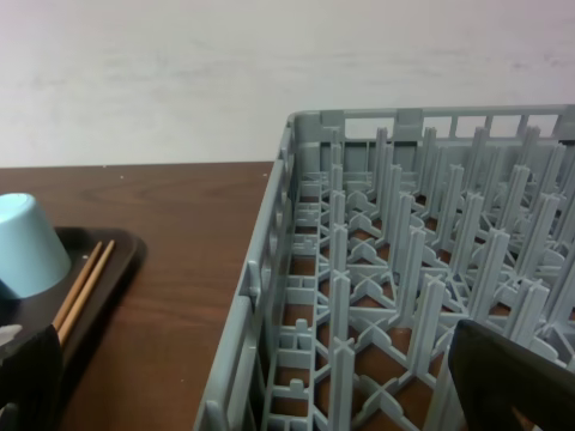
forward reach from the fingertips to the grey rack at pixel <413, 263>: 172 mm
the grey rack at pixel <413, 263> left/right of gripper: Right
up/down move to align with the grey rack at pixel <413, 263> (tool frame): Down by 80 mm
